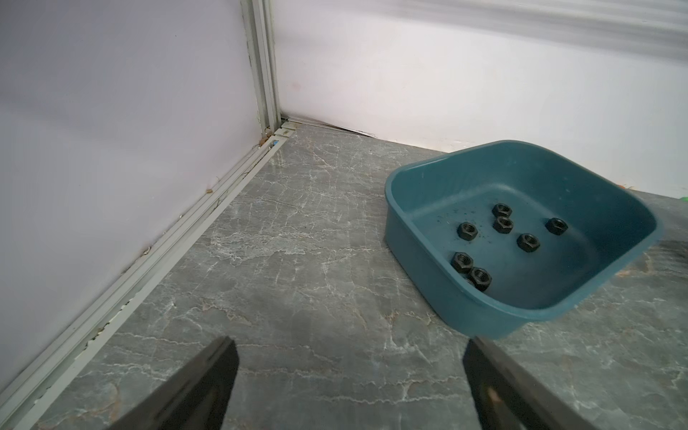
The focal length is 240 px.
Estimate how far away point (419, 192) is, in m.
0.282
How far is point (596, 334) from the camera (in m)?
0.210
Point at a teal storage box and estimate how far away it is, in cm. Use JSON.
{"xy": [443, 191], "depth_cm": 30.5}
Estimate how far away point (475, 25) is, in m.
0.331
